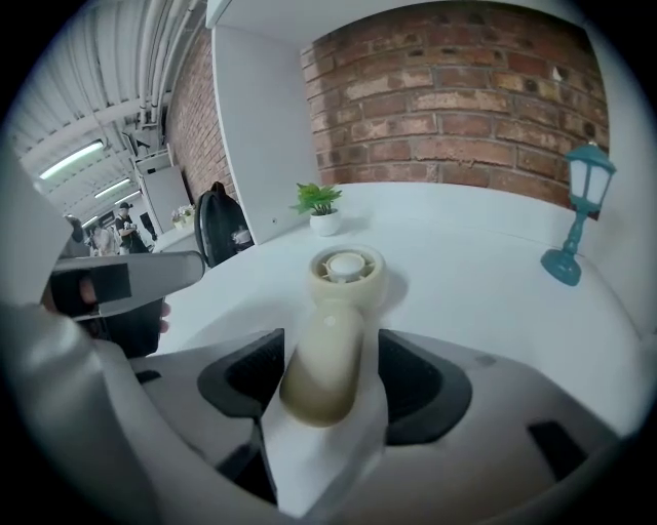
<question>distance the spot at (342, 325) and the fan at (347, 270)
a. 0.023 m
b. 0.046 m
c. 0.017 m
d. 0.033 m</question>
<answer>b.</answer>
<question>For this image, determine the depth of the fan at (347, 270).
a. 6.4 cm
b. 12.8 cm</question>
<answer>b.</answer>
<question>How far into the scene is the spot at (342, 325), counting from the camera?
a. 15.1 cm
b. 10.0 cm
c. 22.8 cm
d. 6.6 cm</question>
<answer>b.</answer>
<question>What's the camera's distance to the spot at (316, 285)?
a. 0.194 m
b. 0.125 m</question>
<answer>b.</answer>
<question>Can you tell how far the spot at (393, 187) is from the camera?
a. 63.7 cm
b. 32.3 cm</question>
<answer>b.</answer>
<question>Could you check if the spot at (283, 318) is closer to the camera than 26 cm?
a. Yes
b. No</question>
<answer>a.</answer>
